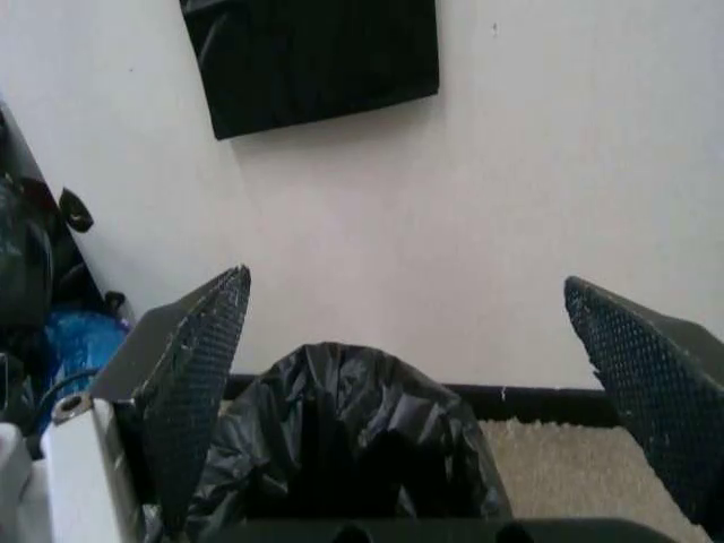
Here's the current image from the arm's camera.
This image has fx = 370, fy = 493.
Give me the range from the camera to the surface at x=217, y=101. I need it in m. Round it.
0.49
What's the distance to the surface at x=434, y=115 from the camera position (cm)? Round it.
45
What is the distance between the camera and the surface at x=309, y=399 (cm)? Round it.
33
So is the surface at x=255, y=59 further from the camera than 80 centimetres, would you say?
Nope
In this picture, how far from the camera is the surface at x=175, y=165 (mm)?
584
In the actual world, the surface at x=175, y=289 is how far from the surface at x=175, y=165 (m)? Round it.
0.20
